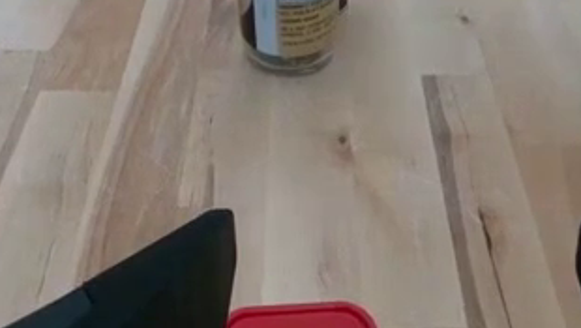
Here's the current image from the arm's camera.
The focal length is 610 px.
Q1. Between point <79, 278> and point <40, 119>, which is at greater depth?
A1. point <40, 119>

Q2. How far from the camera would you say point <394, 237> is, in meters?
A2. 0.293 m

Q3. Pick the farther one: point <360, 313> or point <81, 252>.
A3. point <81, 252>

Q4. how far away is point <407, 276> from the camera in this shot
Answer in meters.
A4. 0.279 m

Q5. What's the distance from my viewpoint to point <55, 60>, in meters?
A5. 0.378 m

Q6. I need the actual distance from point <81, 252> to point <394, 237>, not the on-screen one. Answer in meters.
A6. 0.146 m

Q7. Straight-line distance, point <407, 276> to point <55, 60>, in meters?
A7. 0.246 m

